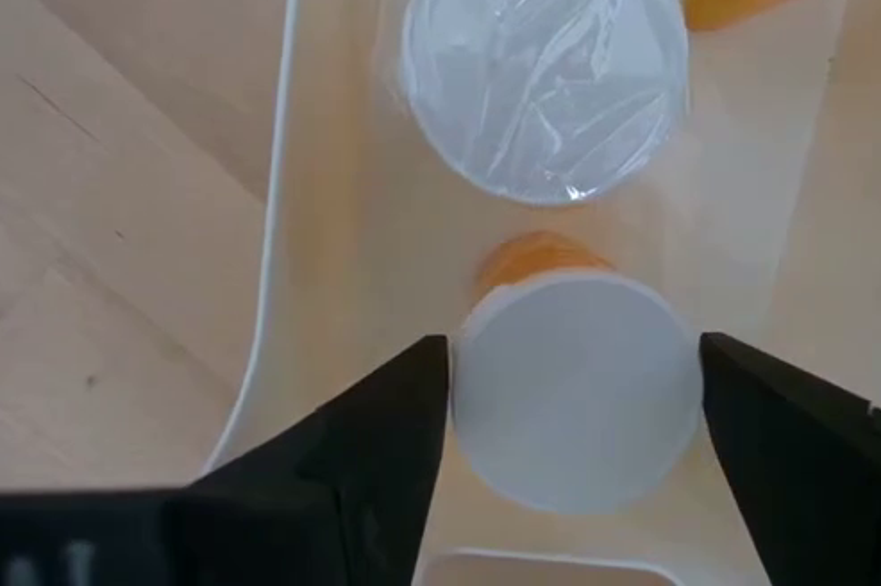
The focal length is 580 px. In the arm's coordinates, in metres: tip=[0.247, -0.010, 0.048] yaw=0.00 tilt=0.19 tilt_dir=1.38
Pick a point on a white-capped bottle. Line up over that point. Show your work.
White-capped bottle: at (545, 68)
Going straight down, the gripper lands at: (584, 364)
Error right in the picture ~ -0.008 m
Error up in the picture ~ 0.052 m
Picture right, in the arm's axes = (cos(yaw), sin(yaw)) = (cos(0.00), sin(0.00)) = (1.000, 0.000)
Picture up, in the arm's axes = (-sin(yaw), cos(yaw)) = (0.000, 1.000)
Move = error right * picture right + error up * picture up = -0.008 * (1.000, 0.000) + 0.052 * (0.000, 1.000) = (-0.008, 0.052) m
New position = tip + move = (0.247, -0.010) + (-0.008, 0.052) = (0.239, 0.042) m
Distance to move = sqrt((-0.008)**2 + 0.052**2) = 0.053 m
Lined up before the move (within 0.02 m)? 0.053 >= 0.02, so no
